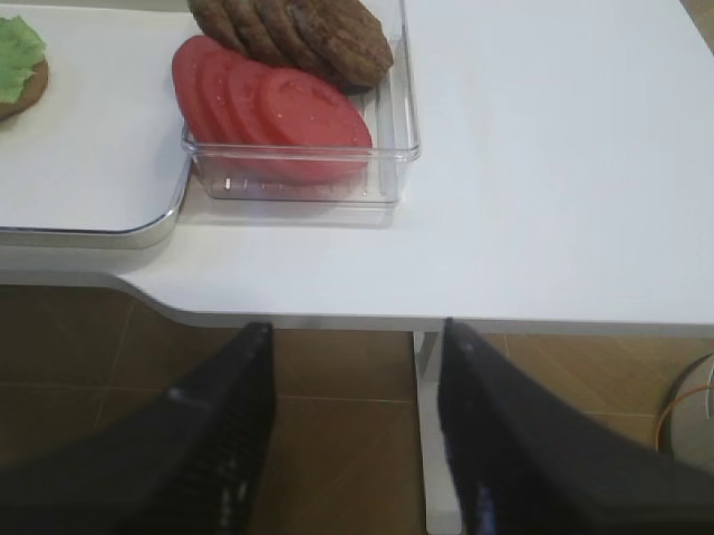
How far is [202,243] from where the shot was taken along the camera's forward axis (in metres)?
0.318

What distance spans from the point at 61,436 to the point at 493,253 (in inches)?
39.59

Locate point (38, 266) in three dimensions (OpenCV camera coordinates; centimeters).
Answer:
(-17.7, 0.9, 30.3)

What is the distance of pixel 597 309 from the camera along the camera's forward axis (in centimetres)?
30.8

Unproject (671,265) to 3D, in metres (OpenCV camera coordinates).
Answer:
(0.187, 0.009, 0.331)

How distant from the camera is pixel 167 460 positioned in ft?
0.209

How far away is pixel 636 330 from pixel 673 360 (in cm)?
104.4

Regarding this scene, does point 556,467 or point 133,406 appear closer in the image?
point 556,467

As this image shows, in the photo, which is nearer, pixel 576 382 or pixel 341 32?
pixel 341 32

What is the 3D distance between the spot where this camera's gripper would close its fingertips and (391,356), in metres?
1.064

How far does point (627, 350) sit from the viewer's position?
1.203m

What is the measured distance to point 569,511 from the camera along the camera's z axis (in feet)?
0.174

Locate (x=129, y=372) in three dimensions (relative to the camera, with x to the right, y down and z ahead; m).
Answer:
(-0.463, 0.246, 1.103)

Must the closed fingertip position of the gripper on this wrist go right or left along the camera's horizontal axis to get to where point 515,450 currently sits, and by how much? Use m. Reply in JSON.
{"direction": "right", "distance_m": 0.020}

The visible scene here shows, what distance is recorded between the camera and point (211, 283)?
0.993 ft

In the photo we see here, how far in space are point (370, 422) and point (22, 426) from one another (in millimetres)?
659

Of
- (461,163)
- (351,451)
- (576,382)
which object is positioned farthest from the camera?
(576,382)

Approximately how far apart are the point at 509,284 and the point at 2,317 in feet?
3.936

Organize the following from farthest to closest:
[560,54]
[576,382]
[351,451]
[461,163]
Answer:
[576,382], [351,451], [560,54], [461,163]

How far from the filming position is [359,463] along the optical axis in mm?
1042

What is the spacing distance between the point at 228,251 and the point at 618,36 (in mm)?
383

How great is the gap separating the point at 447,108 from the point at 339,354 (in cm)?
83.7

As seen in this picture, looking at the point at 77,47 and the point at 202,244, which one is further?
the point at 77,47

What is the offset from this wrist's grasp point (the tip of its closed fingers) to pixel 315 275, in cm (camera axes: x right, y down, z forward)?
(-2.5, -1.1, 18.8)

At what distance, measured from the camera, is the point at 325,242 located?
12.76 inches

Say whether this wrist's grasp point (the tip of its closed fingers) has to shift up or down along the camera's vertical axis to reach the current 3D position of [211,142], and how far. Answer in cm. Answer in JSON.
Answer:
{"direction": "up", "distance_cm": 8.5}

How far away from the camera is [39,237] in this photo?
0.942 feet
